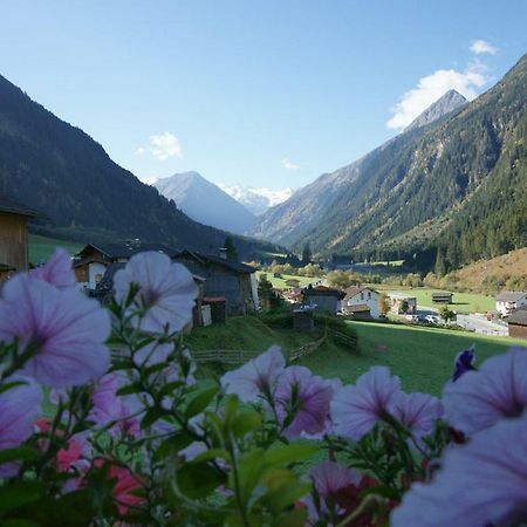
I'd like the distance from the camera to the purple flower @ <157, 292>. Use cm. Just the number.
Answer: 66.4
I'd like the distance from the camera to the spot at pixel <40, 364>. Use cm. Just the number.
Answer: 65.9
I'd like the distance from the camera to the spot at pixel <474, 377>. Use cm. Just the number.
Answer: 65.7
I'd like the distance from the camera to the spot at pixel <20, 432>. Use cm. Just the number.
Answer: 66.1
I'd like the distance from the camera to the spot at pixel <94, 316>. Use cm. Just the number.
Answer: 65.8
